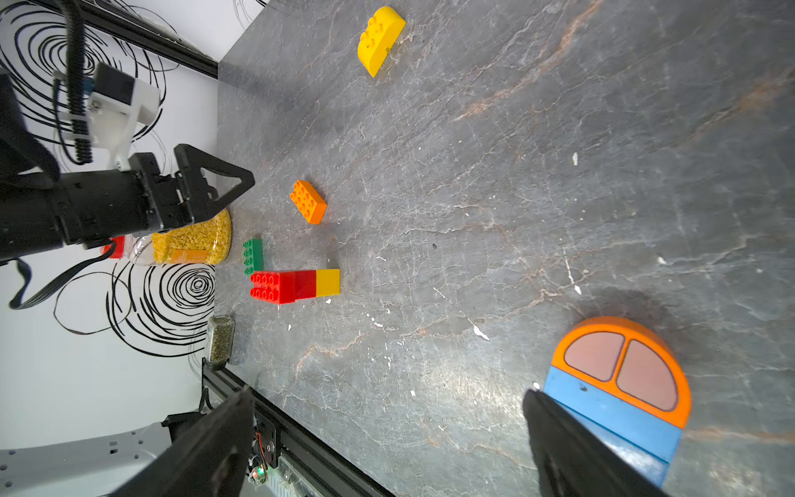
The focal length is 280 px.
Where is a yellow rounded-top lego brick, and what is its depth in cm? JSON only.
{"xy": [385, 25], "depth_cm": 30.8}
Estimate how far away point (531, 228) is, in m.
0.223
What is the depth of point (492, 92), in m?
0.247
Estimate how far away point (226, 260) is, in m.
0.647
